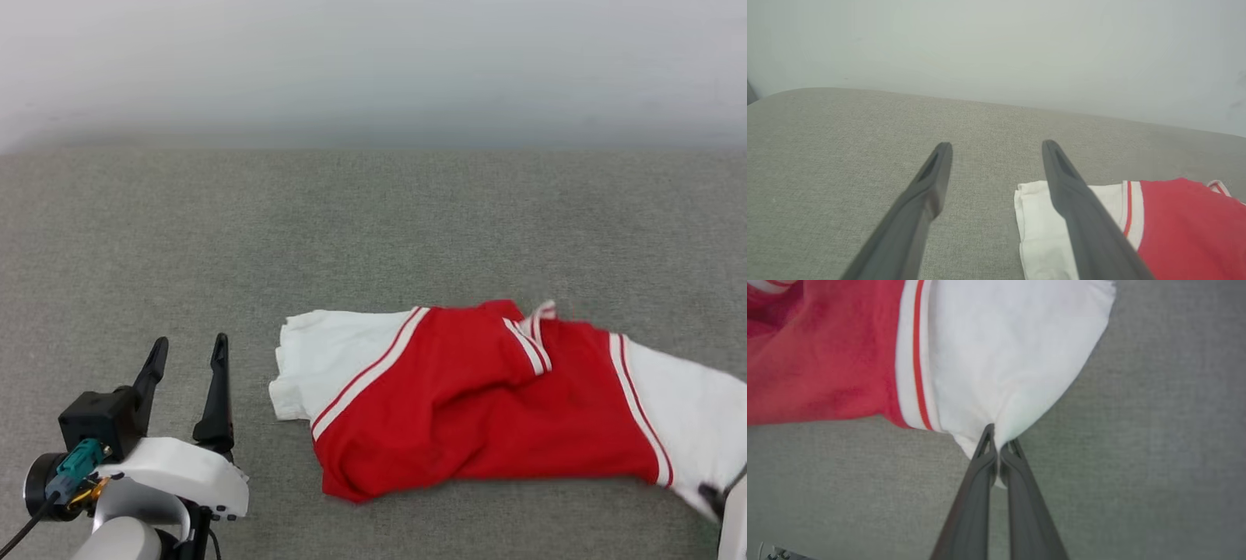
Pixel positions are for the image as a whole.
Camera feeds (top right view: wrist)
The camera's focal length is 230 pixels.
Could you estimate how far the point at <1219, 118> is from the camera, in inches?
Depth: 25.3 in.
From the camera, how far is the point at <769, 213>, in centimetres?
Looks like 21.1 cm.
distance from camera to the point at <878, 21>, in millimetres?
I'd say 512 mm.
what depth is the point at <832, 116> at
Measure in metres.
Estimated at 0.345 m.
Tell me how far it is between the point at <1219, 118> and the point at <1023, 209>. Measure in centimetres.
My estimate is 79.2 cm.
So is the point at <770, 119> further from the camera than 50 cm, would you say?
No
